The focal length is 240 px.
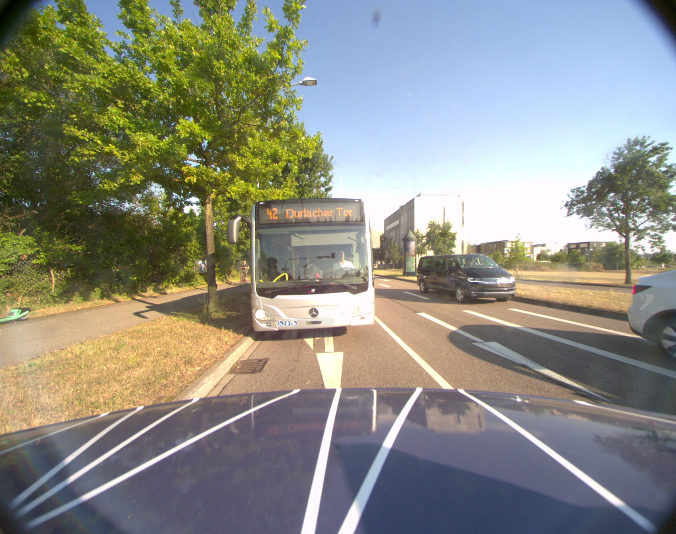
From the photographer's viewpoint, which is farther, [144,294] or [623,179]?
[623,179]

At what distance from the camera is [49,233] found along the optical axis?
305 inches

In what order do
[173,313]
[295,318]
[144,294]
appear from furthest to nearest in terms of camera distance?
[144,294]
[173,313]
[295,318]

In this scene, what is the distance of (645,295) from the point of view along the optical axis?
374 centimetres

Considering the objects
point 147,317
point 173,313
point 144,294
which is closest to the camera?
point 147,317

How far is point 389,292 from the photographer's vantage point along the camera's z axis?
14.1 meters

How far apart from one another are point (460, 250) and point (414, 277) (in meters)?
63.1

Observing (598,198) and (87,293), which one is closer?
(87,293)

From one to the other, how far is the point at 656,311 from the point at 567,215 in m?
23.7

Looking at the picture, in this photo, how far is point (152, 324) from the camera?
642cm

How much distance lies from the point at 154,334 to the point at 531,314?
34.0ft

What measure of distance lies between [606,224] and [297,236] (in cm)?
2941

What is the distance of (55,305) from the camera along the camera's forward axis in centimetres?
714

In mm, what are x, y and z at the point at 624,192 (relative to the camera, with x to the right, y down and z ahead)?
(19791, -5343, 16491)

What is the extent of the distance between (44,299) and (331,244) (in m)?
9.04

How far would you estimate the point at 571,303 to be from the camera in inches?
327

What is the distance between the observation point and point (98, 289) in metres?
8.56

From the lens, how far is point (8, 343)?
4741mm

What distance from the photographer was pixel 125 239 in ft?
32.9

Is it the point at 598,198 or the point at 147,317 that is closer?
the point at 147,317

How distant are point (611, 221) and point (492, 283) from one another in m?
20.7

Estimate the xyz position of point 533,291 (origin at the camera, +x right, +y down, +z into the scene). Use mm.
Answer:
(9481, 1041, 11562)

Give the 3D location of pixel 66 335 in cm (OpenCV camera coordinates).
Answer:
(-607, 147, 529)
